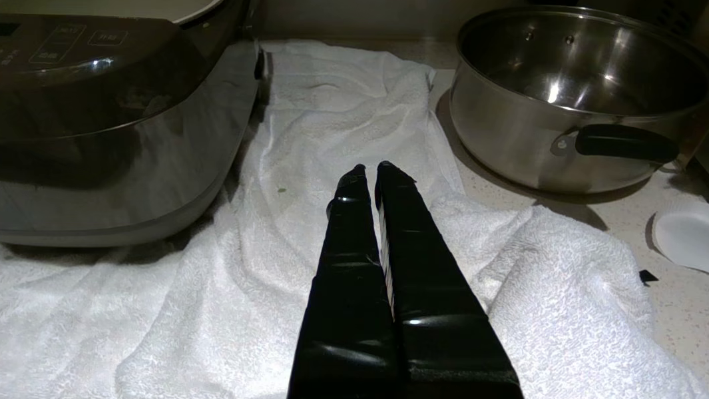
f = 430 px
line length the spot at pixel (x=252, y=152) to the white towel @ (x=329, y=121): 10.5 centimeters
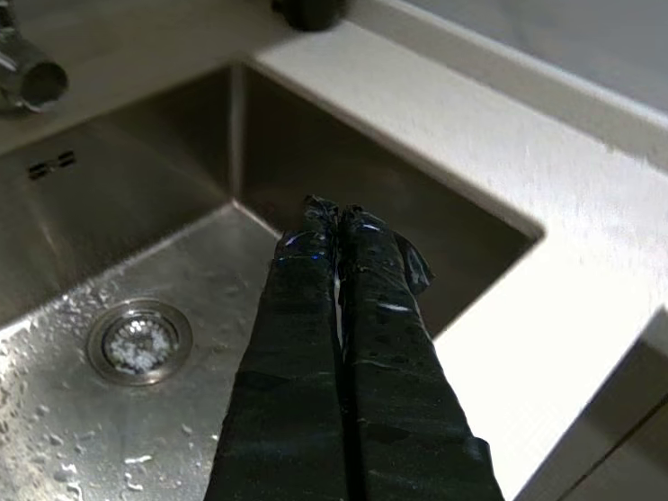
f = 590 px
line length the spot at pixel (x=600, y=205) to the spot at pixel (x=60, y=324): 56.1 centimeters
